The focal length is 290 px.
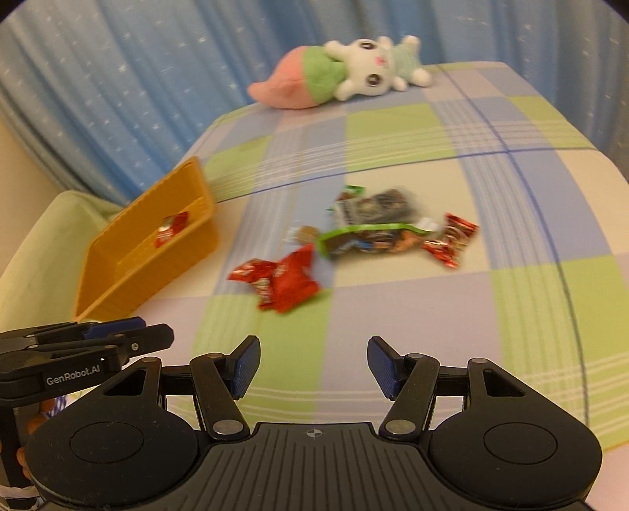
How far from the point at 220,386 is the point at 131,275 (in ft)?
1.000

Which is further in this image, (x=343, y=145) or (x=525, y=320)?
(x=343, y=145)

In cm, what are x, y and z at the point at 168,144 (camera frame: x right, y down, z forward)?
(-51.9, -46.3, 89.9)

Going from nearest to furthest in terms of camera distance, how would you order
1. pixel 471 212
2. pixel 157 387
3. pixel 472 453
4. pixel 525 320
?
1. pixel 472 453
2. pixel 157 387
3. pixel 525 320
4. pixel 471 212

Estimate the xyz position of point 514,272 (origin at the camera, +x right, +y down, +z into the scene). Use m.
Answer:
(0.177, 0.000, 0.215)

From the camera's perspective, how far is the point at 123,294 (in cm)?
33.2

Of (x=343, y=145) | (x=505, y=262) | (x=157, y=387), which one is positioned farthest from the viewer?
(x=343, y=145)

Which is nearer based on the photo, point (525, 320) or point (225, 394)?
point (225, 394)

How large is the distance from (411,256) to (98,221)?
53.34 inches

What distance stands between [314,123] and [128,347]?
1.569 ft

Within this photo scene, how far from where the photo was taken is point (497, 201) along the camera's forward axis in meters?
0.262

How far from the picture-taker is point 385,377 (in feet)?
0.332

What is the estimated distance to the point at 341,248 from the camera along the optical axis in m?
0.269

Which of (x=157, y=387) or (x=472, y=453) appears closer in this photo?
(x=472, y=453)

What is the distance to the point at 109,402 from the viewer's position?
56 millimetres

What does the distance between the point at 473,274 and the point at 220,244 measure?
30.5cm

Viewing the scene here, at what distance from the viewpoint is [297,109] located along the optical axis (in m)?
0.561

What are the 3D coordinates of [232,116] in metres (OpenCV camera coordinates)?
(-0.221, -0.429, 0.708)

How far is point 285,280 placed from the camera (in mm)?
273

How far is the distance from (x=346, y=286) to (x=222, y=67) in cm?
76.1

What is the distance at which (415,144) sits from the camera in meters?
0.360

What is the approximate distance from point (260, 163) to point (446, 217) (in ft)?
1.054

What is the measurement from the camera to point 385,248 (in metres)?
0.265
